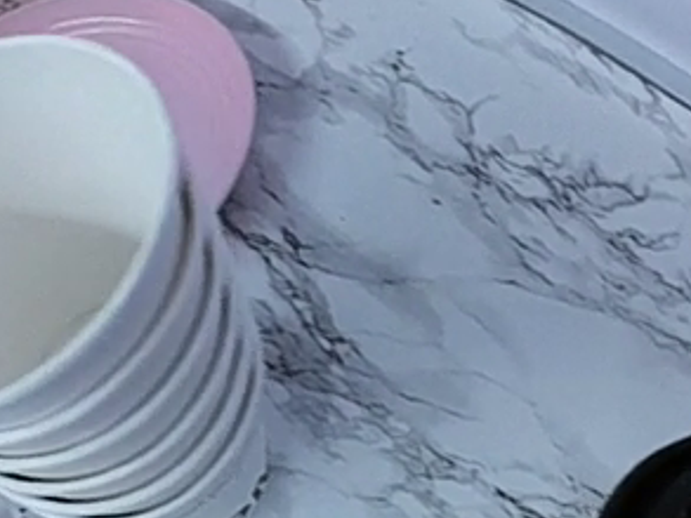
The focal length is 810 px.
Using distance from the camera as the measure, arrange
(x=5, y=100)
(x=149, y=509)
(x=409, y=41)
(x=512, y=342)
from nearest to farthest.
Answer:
1. (x=5, y=100)
2. (x=149, y=509)
3. (x=512, y=342)
4. (x=409, y=41)

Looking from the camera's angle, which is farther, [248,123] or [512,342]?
[248,123]

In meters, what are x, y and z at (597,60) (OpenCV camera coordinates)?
(0.133, -0.109, 0.415)

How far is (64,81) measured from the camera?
16.9 cm

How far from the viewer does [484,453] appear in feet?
1.036

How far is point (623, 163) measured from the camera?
381mm

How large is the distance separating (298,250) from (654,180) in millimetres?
175

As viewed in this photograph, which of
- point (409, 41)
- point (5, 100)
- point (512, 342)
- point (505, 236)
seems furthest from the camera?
point (409, 41)

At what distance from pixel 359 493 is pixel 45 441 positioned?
0.603 feet

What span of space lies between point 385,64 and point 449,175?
0.251 feet

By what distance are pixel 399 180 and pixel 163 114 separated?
9.27 inches

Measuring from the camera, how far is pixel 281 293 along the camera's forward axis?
0.355 m

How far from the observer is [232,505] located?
26.0cm

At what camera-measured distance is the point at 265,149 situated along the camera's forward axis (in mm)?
392

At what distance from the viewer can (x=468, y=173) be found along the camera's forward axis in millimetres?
381

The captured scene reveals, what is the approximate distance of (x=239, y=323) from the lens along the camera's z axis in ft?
0.678

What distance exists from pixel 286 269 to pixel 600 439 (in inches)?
6.06

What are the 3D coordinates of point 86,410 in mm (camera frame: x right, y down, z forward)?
(-48, 27, 144)

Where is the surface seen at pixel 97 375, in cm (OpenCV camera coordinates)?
(-4.5, 2.0, 14.1)

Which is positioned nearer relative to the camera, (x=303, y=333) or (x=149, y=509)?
(x=149, y=509)

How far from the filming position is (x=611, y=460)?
31.2 centimetres
